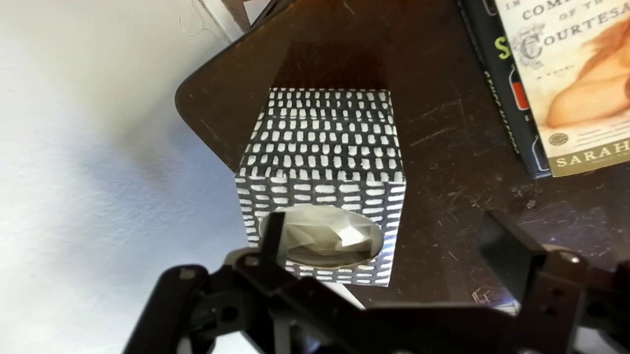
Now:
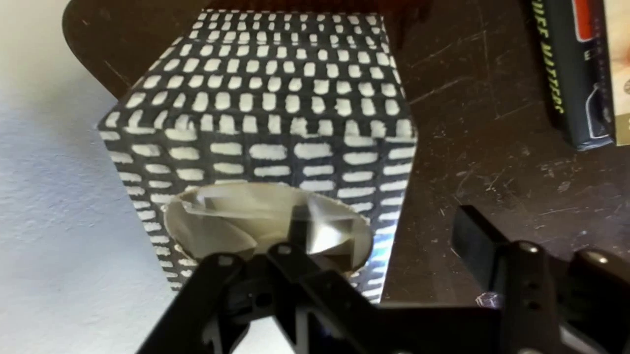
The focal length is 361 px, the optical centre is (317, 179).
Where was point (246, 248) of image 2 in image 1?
[306, 243]
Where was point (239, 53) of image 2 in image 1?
[302, 126]
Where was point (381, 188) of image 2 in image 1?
[387, 208]
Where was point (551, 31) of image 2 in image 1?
[501, 102]
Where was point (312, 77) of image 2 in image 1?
[347, 144]
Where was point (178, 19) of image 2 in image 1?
[253, 94]
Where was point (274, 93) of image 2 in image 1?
[327, 155]
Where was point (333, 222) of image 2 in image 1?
[359, 228]
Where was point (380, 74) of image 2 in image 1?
[386, 141]
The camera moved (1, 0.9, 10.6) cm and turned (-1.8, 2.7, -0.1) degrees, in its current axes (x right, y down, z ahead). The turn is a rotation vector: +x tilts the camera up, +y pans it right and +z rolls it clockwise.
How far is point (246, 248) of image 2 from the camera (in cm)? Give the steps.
Match in image 1: (306, 243)
Lens distortion: small
Corrected for the turn = (306, 243) rotated by (1.8, -2.7, 0.1) degrees = (289, 231)
Shift in x = 289 - 246 = 43 px
Pixels from centre = 289 - 317 = -28 px
Depth = (focal length * move right - pixels from centre * move ahead) / shift = (361 * 1 - (-28) * 10.6) / 43 = (361 - (-296.8)) / 43 = 657.8 / 43 = 15.3 cm
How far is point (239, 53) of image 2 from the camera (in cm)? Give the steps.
Match in image 1: (302, 126)
Lens distortion: small
Corrected for the turn = (302, 126) rotated by (1.8, -2.7, 0.1) degrees = (285, 114)
Shift in y = 114 - 53 = 61 px
Pixels from centre = 114 - 179 = -65 px
Depth = (focal length * move down - pixels from centre * move ahead) / shift = (361 * 0.9 - (-65) * 10.6) / 61 = (324.9 - (-689)) / 61 = 1013.9 / 61 = 16.6 cm
